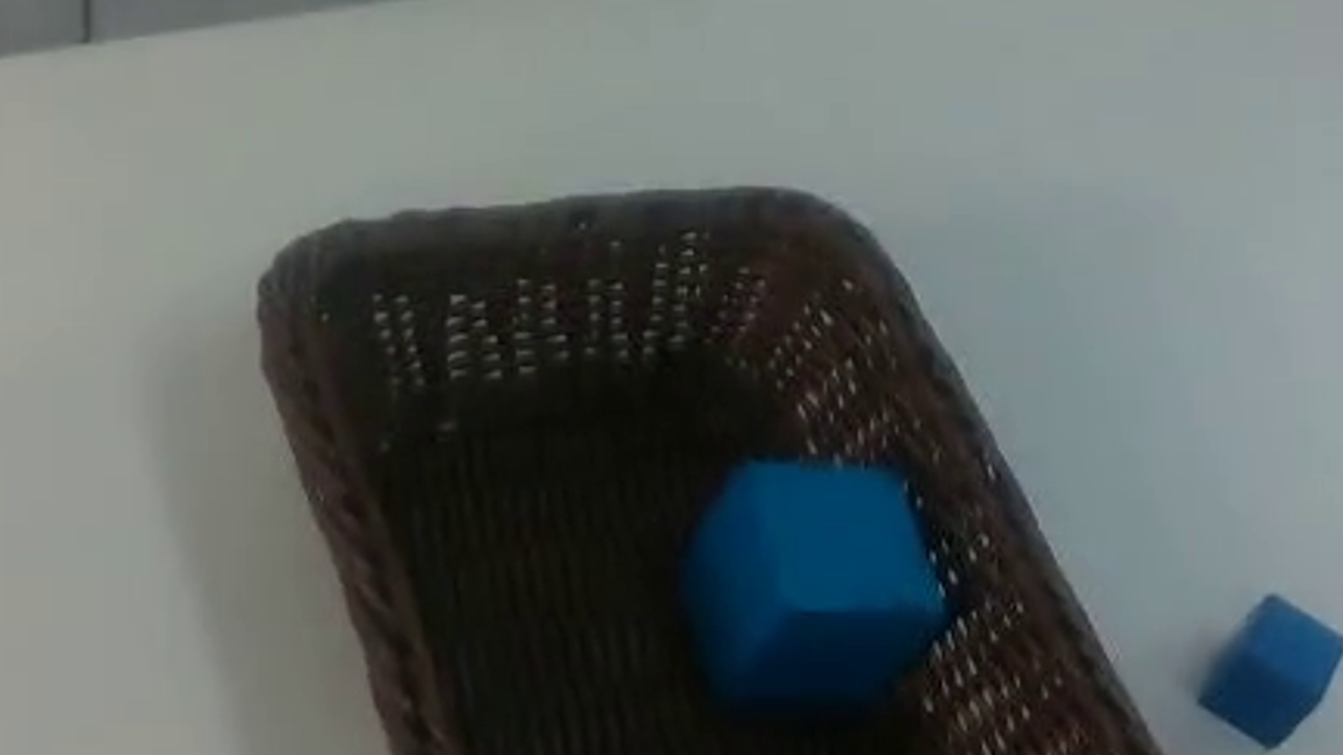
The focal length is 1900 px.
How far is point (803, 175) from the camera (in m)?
0.696
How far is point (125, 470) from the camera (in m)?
0.549
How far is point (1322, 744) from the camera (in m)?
0.601
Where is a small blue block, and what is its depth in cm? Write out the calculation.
Location: (1273, 675)
Edges: (1238, 725), (1311, 617)
Size in the image = √((1311 - 1238)² + (725 - 617)²) = 130 px
Physical size ≈ 4.0 cm
Distance = focal length · physical size / size in the image = 1900 · 4.0 / 130 = 58.5 cm
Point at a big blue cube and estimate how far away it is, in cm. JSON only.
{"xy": [809, 582], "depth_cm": 49.8}
